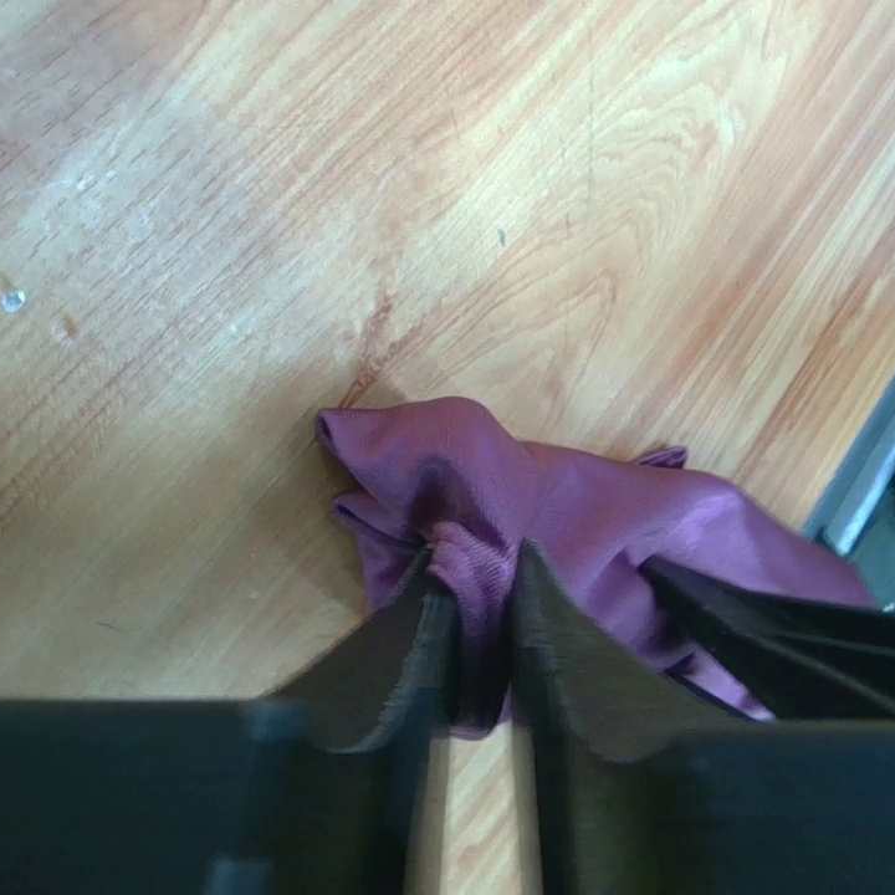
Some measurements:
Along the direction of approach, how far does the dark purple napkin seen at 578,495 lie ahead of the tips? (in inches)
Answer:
1.2in
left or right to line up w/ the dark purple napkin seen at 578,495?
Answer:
right
